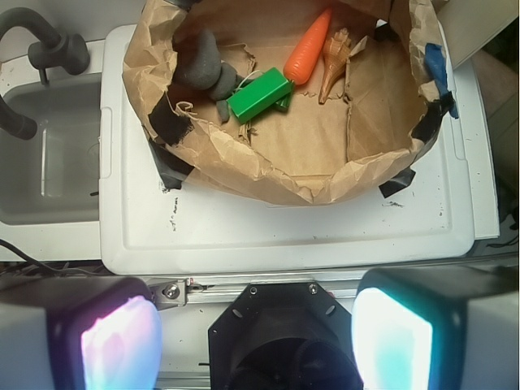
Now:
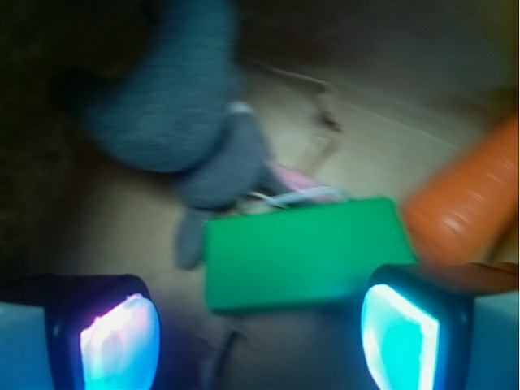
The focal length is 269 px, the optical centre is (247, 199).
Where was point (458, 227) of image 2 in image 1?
[298, 67]
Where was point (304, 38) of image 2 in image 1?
[229, 30]
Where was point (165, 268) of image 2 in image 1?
[218, 126]
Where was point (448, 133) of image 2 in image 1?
[293, 42]
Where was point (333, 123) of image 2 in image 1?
[252, 56]
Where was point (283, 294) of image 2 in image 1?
[256, 102]
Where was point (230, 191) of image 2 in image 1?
[229, 86]
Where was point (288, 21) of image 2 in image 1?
[221, 27]
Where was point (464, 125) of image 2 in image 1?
[298, 36]
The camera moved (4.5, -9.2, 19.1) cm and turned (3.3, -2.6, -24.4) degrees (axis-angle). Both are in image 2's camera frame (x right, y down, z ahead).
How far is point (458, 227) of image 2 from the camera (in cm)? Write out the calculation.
Same point in image 1: (298, 67)
Lens distortion: too large to triangulate
Estimated depth: about 8.0 cm
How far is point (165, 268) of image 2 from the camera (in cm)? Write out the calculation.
Same point in image 1: (218, 126)
Lens distortion: small
Without the rotation = (218, 126) rotated by (-3.3, 2.6, 24.4) degrees = (259, 139)
Disparity in y = 139 - 268 = -129 px
Pixels from centre = 139 - 199 = -60 px
Depth = (focal length * move down - pixels from centre * move ahead) / disparity = (269 * (-9.2) - (-60) * 19.1) / (-129) = (-2474.8 - (-1146)) / (-129) = -1328.8 / (-129) = 10.3 cm
